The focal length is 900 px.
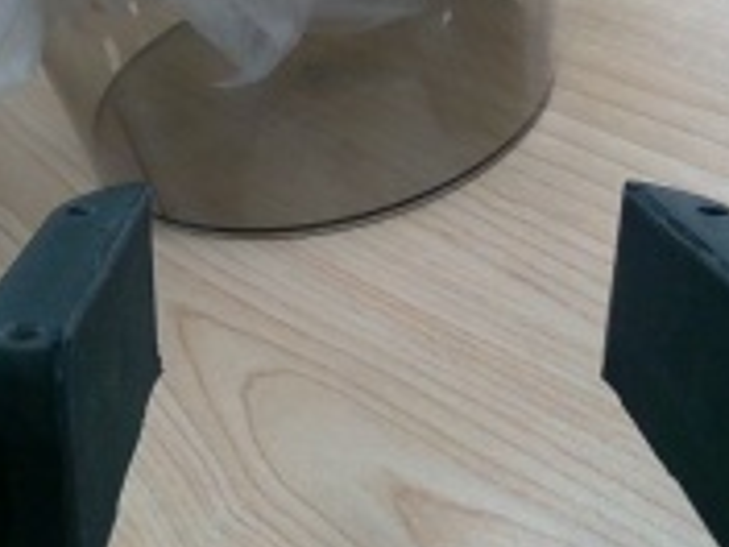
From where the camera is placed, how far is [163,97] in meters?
0.20

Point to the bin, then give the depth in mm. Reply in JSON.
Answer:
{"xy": [362, 84], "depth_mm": 201}

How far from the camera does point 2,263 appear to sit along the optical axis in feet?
0.77

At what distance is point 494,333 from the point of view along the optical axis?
0.19 metres

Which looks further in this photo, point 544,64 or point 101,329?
point 544,64

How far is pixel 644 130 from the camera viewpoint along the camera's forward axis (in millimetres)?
232

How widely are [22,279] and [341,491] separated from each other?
103mm

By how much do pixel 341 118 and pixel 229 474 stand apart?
0.270 feet

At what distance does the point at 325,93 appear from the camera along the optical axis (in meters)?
0.20

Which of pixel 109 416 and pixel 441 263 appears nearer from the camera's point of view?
pixel 109 416

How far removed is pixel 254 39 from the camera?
188 millimetres

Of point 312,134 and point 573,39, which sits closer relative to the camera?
point 312,134

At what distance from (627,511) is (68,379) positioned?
4.58 inches

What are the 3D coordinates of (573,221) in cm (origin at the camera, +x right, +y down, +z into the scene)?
(4.8, -1.2, 21.2)

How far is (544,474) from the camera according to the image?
16.7cm

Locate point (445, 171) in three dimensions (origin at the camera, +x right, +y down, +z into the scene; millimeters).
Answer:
(20, -26, 225)

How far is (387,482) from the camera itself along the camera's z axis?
17.0 cm

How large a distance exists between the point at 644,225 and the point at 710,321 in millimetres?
15
